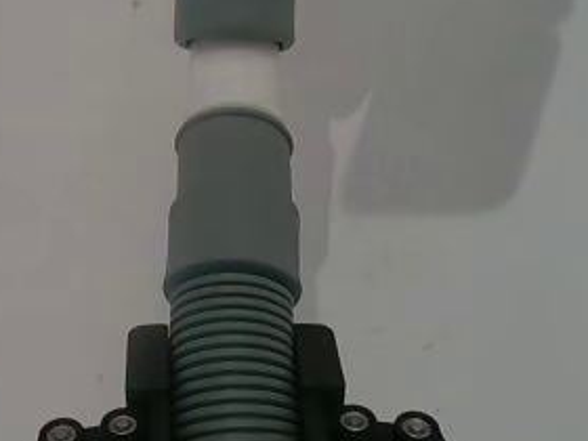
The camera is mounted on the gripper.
Q: distance camera the surface at <339, 240>
In cm, please.
A: 23.6
Q: Which is the more faraway one, the surface at <118, 38> or the surface at <502, 49>?
A: surface at <118, 38>
Q: What is the direct line distance between the surface at <265, 173> and the surface at <502, 49>, in cm?
A: 11.1
Q: Figure out the depth difference between the surface at <374, 330> and the closer surface at <265, 173>
In cm, please.
A: 6.6
Q: Compute the depth of the surface at <213, 204> in camera coordinates. In cm, please.
A: 14.8
